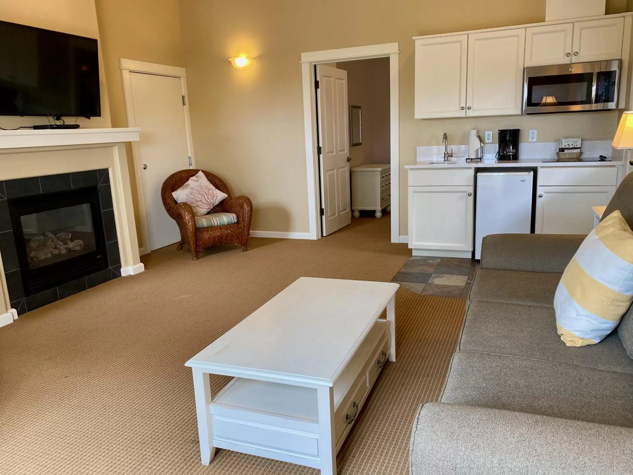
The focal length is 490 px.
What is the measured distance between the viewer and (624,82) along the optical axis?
3.99 meters

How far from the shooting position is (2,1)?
3.51m

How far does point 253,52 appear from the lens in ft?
18.1

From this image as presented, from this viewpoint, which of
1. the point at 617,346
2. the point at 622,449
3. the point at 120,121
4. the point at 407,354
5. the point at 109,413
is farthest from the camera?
the point at 120,121

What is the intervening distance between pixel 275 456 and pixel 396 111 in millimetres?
3961

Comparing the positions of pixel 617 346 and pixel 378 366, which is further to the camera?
pixel 378 366

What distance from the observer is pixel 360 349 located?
7.34 feet

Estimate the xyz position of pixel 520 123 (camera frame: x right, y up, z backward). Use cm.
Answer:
(192, 107, -460)

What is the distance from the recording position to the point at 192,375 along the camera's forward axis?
8.60ft

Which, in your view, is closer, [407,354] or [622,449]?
[622,449]

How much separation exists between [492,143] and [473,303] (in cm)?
301

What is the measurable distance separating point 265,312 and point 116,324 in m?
1.56

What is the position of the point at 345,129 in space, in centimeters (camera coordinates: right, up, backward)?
(36, 136, -615)

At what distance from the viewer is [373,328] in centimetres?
249

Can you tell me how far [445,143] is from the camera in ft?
15.7

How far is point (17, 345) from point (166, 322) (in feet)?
2.95

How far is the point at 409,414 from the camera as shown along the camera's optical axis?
2156 mm

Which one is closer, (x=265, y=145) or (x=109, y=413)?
(x=109, y=413)

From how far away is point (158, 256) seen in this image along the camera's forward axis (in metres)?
5.20

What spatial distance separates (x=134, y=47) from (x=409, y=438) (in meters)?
4.74

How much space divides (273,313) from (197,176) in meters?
3.46

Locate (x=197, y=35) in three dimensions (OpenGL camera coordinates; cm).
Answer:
(-139, 236, -571)

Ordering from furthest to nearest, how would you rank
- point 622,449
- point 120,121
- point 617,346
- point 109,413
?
point 120,121 > point 109,413 > point 617,346 > point 622,449
